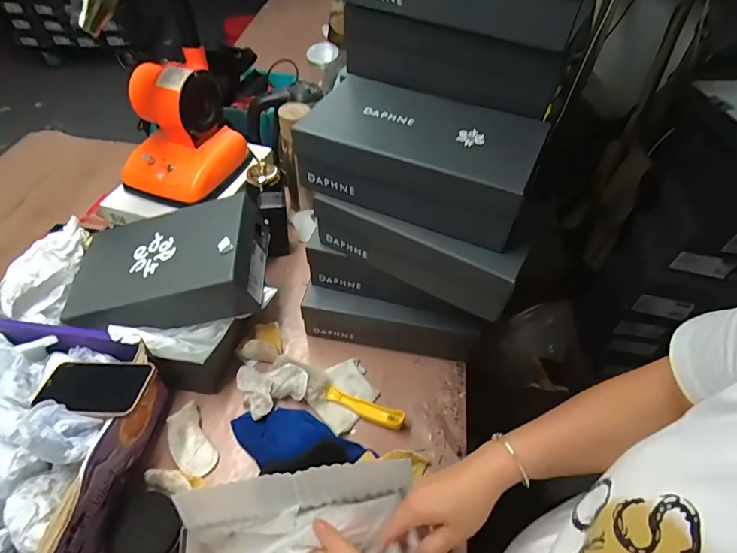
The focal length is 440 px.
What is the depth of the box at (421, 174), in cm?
59.4
